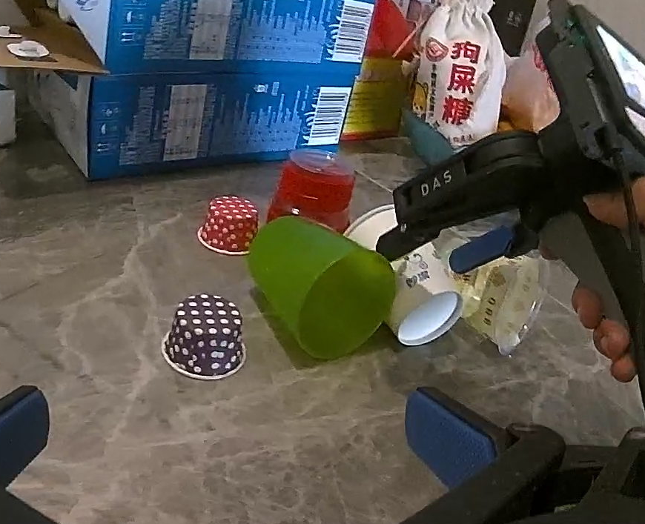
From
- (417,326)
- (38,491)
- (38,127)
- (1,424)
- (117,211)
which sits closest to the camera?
(1,424)

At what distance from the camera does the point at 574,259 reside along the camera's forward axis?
267 mm

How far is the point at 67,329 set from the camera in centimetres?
30.6

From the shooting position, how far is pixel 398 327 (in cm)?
35.9

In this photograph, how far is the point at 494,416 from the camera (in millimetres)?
334

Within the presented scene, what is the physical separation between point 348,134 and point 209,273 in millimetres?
372

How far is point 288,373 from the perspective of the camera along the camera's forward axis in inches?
12.82

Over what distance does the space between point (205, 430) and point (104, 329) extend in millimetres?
97

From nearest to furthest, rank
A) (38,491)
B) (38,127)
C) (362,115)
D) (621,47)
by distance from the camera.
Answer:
(38,491) → (621,47) → (38,127) → (362,115)

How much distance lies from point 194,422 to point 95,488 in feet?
0.217

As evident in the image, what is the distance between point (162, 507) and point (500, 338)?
0.857 feet

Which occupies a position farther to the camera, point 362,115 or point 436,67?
point 362,115

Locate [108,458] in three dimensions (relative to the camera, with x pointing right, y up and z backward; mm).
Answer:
(-100, -96, -240)

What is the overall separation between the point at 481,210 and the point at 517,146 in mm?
42

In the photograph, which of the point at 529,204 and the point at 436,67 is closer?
the point at 529,204

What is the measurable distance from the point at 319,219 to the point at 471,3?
351mm

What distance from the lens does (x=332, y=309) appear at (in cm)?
32.8

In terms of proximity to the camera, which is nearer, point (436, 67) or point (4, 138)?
point (4, 138)

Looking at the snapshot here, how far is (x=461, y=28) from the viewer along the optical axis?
57.5 cm

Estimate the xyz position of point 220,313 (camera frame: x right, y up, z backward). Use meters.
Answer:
(-0.058, -0.030, -0.310)

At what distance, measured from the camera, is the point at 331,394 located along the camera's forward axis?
0.320 metres

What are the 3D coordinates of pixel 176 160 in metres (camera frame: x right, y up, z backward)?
(-0.140, 0.099, -0.516)

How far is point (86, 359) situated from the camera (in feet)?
0.952
